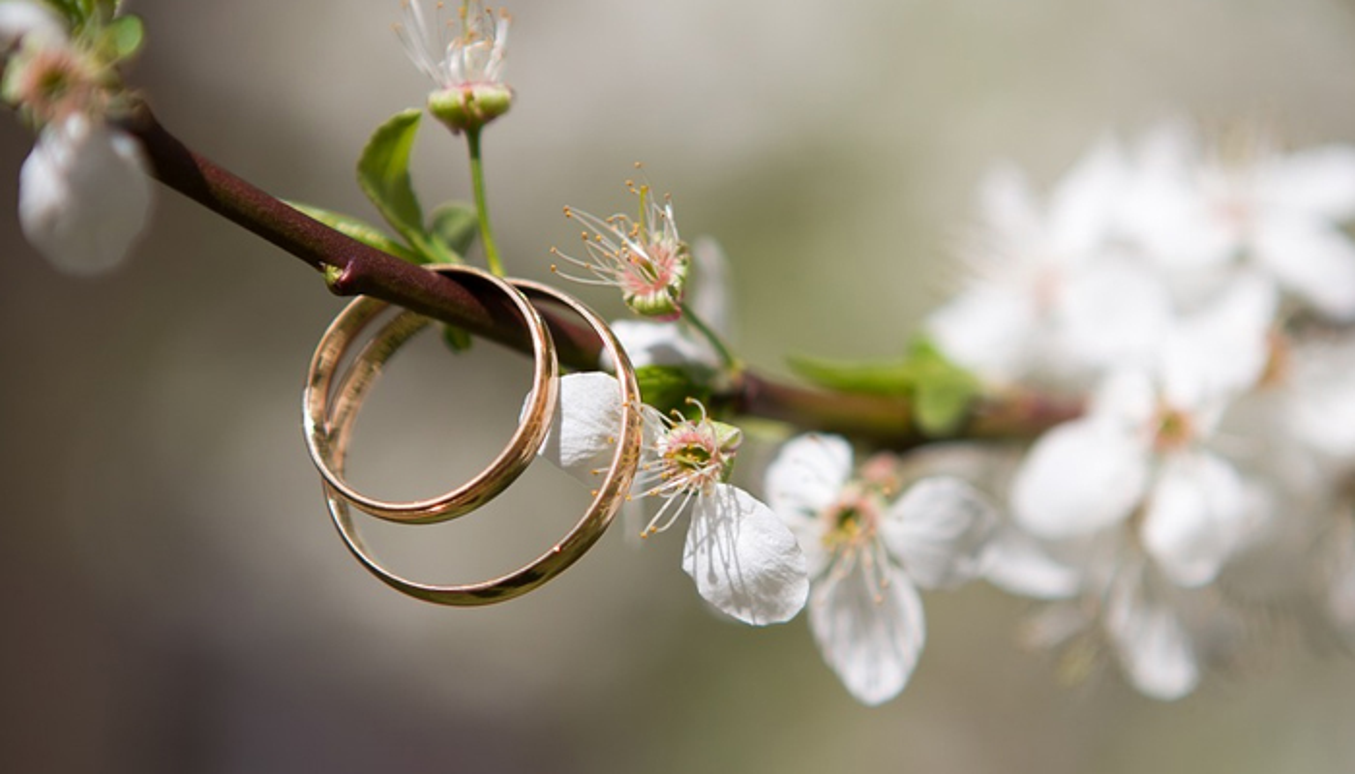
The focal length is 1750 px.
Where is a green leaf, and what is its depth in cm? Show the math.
Location: (904, 382)
Edge pixels: (790, 360), (980, 395)
Size in pixels = sqrt((980 - 790)^2 + (395 - 360)^2) = 193 px
True size ≈ 1.6 cm
Depth = focal length * true size / size in pixels = 1750 * 1.6 / 193 = 14.5 cm
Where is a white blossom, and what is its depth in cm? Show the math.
Location: (1160, 446)
Edge pixels: (1055, 538), (1272, 298)
Size in pixels = sqrt((1272 - 1055)^2 + (538 - 298)^2) = 324 px
True size ≈ 2.6 cm
Depth = focal length * true size / size in pixels = 1750 * 2.6 / 324 = 14.0 cm
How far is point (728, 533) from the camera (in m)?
0.10
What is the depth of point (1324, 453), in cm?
15.2
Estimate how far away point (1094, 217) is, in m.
0.17
